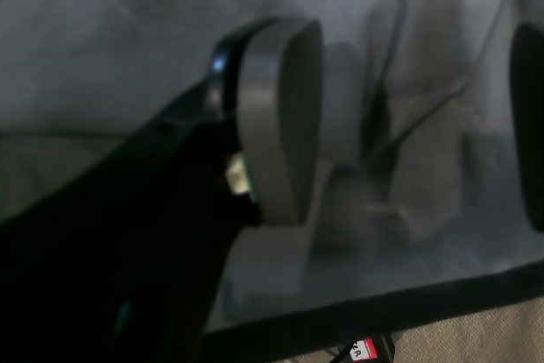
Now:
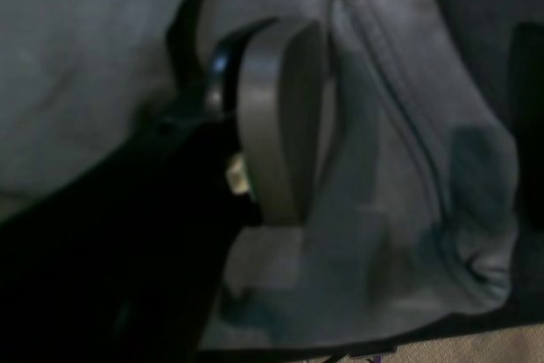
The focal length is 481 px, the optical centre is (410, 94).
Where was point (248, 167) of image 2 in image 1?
on the gripper
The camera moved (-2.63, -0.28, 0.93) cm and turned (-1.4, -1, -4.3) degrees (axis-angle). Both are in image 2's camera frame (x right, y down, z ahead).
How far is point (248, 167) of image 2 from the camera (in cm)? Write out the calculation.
Same point in image 1: it moves with the camera, so can't triangulate
Depth by eye ~ 8.2 cm
